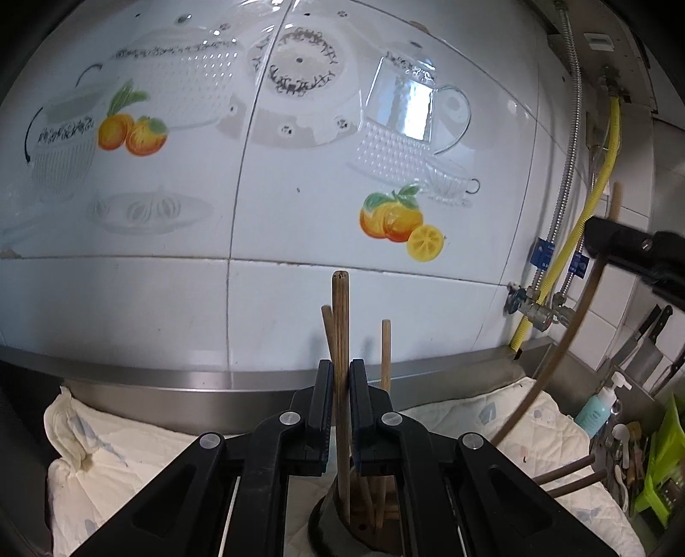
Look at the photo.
Seen from the camera, the spot at (x=330, y=337) lies at a depth of 5.2 inches.
Along the optical axis, the spot at (x=538, y=186) is offset behind the spot at (x=325, y=415) by 7.5 inches.
Comparing how far the spot at (x=272, y=439) and the spot at (x=458, y=347) are from the camera, the nearer is the spot at (x=272, y=439).
